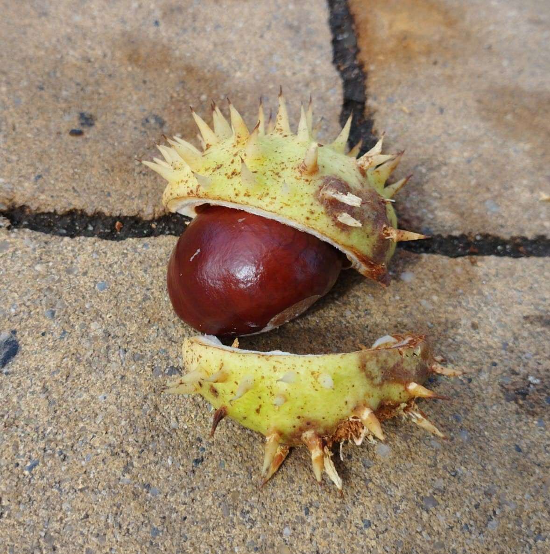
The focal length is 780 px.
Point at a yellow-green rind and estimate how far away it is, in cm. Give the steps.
Position in the image: (290, 185)
Endpoints: (161, 147), (410, 238)
Size in pixels = √((410 − 161)² + (238 − 147)²) = 265 px
True size ≈ 5.1 cm
Distance = focal length × true size / size in pixels = 780 × 5.1 / 265 = 15.0 cm
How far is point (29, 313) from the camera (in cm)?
17.1
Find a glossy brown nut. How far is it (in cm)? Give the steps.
Position in the image: (246, 273)
Endpoints: (166, 277), (341, 267)
Size in pixels = √((341 − 166)² + (277 − 267)²) = 175 px
True size ≈ 3.4 cm
Distance = focal length × true size / size in pixels = 780 × 3.4 / 175 = 15.2 cm
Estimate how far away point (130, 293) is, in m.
0.177
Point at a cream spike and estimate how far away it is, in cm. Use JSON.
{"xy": [314, 452], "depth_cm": 14.1}
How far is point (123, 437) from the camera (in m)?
0.158
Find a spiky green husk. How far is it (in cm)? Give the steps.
Position in the image: (312, 392)
Endpoints: (170, 392), (455, 374)
Size in pixels = √((455 − 170)² + (392 − 374)²) = 286 px
True size ≈ 5.2 cm
Distance = focal length × true size / size in pixels = 780 × 5.2 / 286 = 14.2 cm
